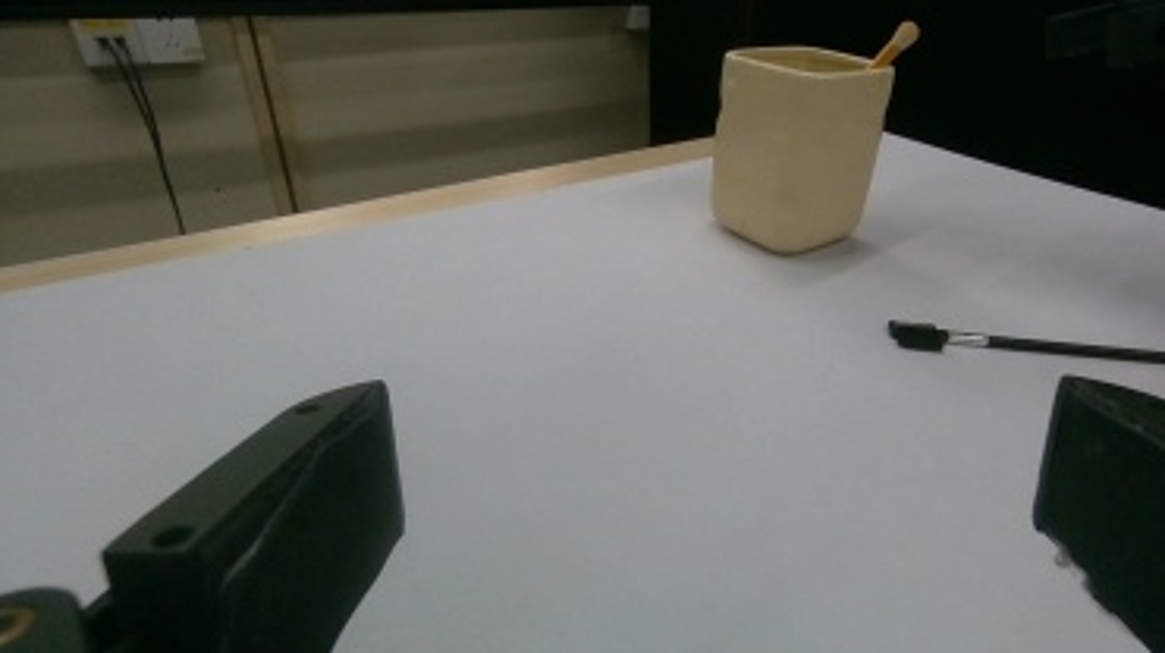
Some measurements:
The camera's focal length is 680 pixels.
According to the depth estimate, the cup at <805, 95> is 0.375 m from the camera.
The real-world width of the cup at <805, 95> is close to 0.099 m.
